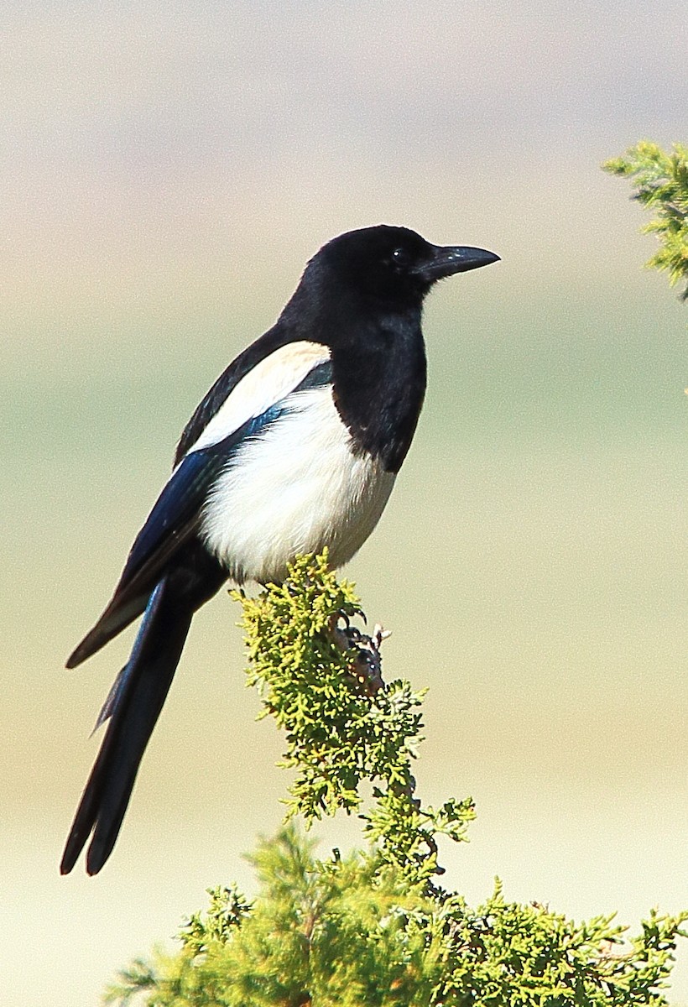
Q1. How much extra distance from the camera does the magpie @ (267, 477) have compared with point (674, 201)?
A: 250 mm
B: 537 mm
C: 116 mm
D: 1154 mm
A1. A

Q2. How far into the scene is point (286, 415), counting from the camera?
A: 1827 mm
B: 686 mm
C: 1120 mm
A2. C

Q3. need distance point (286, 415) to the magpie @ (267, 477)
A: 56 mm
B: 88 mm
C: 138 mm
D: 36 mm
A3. D

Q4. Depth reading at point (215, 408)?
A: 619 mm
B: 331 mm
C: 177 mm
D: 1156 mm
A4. D

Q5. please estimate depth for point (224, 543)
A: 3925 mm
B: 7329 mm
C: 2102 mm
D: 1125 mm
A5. D

